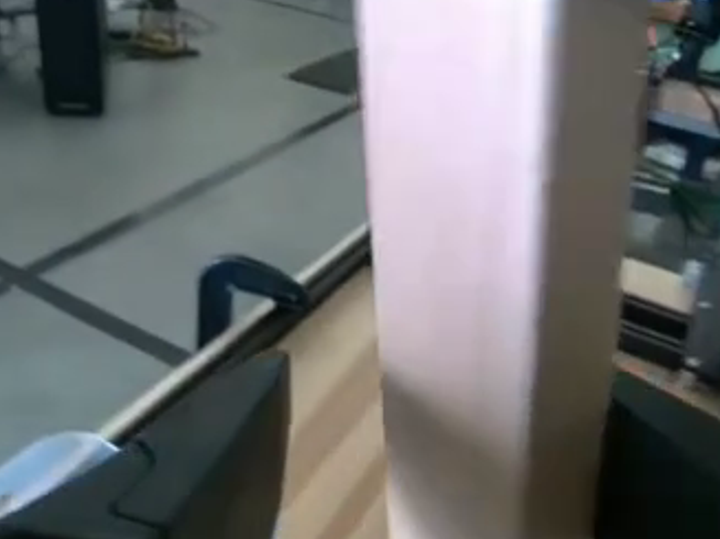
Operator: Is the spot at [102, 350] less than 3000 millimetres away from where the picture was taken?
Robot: Yes
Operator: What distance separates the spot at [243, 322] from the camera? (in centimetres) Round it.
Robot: 60
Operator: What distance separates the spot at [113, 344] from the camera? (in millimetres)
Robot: 1984
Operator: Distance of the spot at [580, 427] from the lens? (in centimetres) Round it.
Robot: 9
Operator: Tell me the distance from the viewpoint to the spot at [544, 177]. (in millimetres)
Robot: 67
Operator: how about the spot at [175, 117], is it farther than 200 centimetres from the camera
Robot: Yes
